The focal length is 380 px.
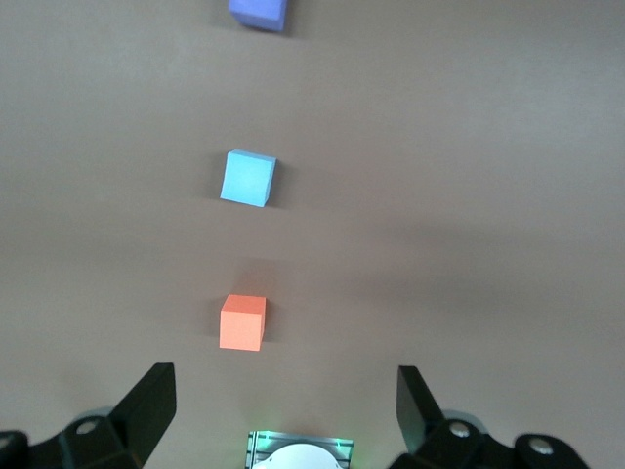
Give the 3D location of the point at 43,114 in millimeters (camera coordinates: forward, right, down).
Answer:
(525, -381, -170)

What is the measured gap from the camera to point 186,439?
2.278ft

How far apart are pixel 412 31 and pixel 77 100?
469 millimetres

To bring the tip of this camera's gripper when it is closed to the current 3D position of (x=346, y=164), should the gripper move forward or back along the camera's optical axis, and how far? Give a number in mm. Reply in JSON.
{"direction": "forward", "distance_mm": 390}

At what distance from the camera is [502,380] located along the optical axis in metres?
0.666

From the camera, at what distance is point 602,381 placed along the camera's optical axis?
0.670 meters

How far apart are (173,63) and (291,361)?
0.494 metres

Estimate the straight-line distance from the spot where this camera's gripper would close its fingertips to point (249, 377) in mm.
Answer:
538

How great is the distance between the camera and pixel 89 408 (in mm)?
670

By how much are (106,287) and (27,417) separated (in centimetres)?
31.2

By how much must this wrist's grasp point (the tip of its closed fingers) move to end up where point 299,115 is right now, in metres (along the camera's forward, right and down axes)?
(0.369, -0.011, -0.229)

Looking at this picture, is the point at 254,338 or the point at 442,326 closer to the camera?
the point at 254,338

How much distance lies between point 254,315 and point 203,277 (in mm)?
108

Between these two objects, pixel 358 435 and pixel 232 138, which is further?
pixel 358 435

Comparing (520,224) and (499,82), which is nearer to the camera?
(499,82)

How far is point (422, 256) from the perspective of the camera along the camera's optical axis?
596mm

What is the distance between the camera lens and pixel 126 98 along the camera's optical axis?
52.1 cm

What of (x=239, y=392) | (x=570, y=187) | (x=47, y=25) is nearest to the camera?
(x=47, y=25)

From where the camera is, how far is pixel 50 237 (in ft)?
1.893

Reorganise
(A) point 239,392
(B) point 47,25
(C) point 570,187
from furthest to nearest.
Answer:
(A) point 239,392, (C) point 570,187, (B) point 47,25

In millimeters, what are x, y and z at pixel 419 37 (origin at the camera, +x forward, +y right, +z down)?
(505, 141, -267)

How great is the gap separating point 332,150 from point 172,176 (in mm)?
238

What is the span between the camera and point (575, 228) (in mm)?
586

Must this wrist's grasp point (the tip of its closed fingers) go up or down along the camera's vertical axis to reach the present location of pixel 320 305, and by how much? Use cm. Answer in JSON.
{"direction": "down", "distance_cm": 5.3}

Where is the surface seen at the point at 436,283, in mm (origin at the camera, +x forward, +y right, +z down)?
(610, 196, 77)

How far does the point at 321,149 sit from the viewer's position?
547 millimetres

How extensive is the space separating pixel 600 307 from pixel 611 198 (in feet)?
0.610
